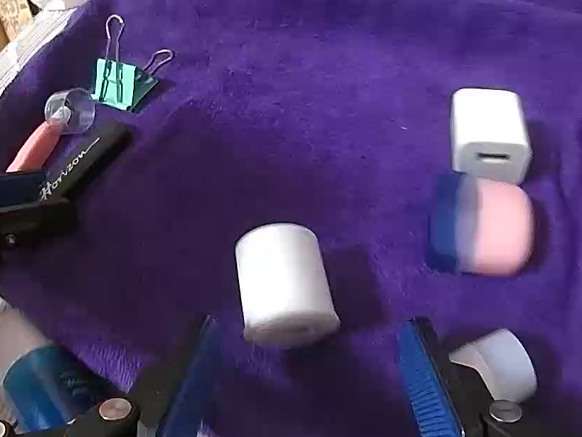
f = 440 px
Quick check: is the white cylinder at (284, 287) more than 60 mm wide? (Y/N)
N
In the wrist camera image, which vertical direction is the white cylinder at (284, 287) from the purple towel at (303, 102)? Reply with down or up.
down
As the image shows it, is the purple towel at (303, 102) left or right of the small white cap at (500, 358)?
left
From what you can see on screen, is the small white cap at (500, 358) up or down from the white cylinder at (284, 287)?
down
